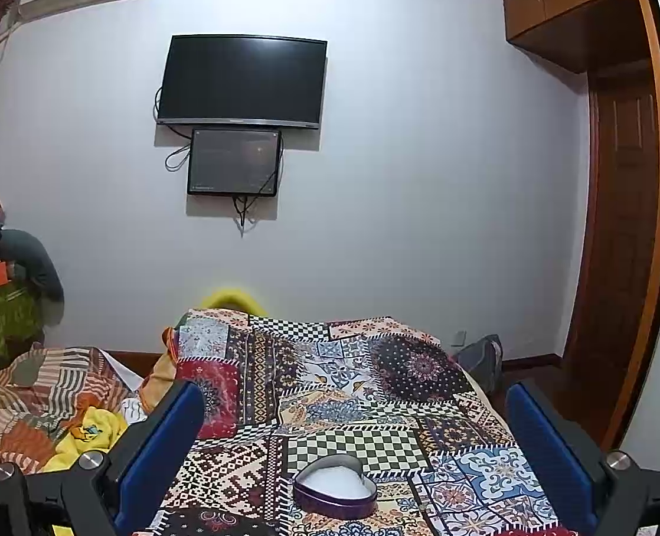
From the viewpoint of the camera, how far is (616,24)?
1013 mm

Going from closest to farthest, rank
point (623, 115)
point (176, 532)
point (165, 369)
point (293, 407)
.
point (176, 532) → point (293, 407) → point (165, 369) → point (623, 115)

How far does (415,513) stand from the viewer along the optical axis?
0.356 meters

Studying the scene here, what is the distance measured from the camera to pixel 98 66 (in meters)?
1.287

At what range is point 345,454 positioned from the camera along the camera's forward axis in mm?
439

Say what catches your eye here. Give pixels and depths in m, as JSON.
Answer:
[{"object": "open purple heart-shaped box", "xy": [335, 492], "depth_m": 0.370}, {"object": "patchwork cloth", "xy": [260, 479], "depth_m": 0.417}]

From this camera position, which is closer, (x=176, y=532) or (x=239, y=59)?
(x=176, y=532)

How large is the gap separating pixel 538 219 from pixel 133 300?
2216 mm

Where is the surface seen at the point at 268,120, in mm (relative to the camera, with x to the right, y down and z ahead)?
(-267, -629, 1448)

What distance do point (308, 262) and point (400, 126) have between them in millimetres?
789

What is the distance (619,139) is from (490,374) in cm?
157.4

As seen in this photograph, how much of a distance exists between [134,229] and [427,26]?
5.790 ft

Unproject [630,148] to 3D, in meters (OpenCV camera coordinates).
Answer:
(1.669, -0.700, 1.431)

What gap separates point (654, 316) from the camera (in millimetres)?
862

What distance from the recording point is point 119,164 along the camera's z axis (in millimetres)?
1410

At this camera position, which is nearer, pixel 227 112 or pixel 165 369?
pixel 165 369

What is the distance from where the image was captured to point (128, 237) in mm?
1480

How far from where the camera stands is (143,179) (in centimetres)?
144.9
